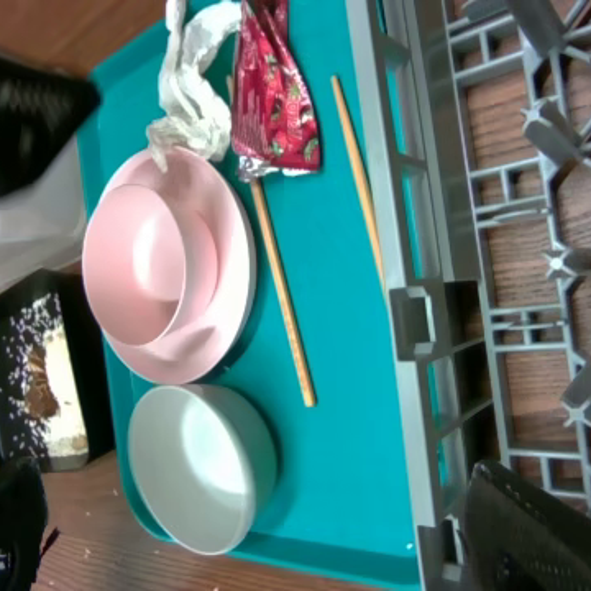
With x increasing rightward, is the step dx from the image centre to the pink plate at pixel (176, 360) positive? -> no
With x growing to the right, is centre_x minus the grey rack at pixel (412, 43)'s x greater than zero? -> no
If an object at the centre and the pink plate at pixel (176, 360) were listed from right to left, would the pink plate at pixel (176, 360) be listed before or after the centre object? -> after
